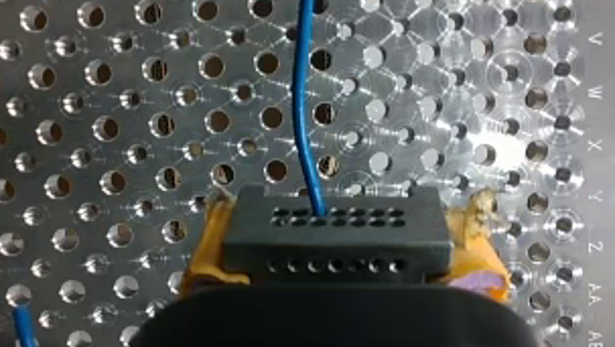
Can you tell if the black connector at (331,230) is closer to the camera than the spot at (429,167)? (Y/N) Y
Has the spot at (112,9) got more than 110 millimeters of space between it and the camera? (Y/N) Y
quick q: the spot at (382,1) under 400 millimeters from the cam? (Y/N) Y
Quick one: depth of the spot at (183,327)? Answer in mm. roughly 80 millimeters
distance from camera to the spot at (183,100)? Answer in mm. roughly 227 millimeters
